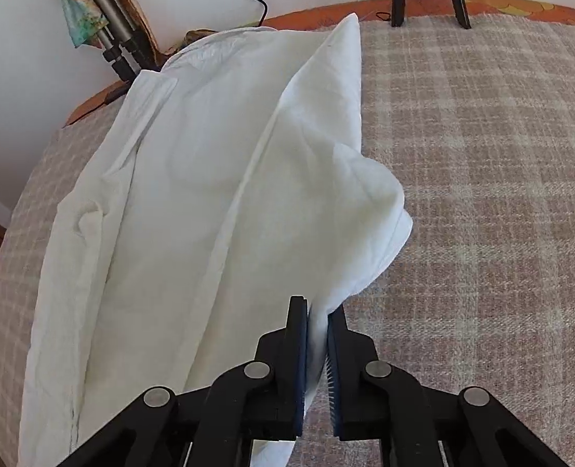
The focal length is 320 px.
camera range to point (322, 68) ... 207 millimetres
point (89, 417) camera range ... 166 millimetres
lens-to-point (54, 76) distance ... 471 millimetres
